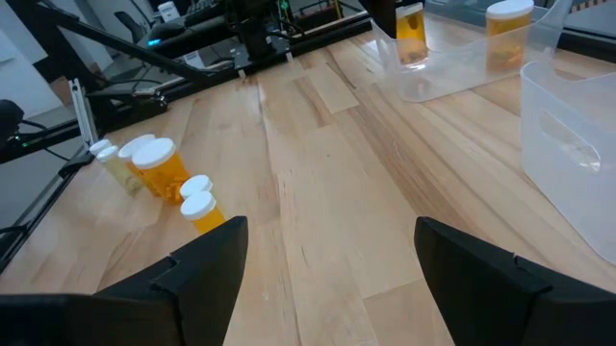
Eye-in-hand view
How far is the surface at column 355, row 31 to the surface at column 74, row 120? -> roughly 24.9 inches
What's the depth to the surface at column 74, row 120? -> Maybe 26.2 inches.
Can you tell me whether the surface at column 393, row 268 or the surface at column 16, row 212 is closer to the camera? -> The surface at column 393, row 268, by the look of it.
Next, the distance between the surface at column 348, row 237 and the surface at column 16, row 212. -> 20.3 inches
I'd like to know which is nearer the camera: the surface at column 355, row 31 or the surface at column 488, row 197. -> The surface at column 488, row 197, I think.
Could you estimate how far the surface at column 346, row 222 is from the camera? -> It's roughly 10.5 inches from the lens.
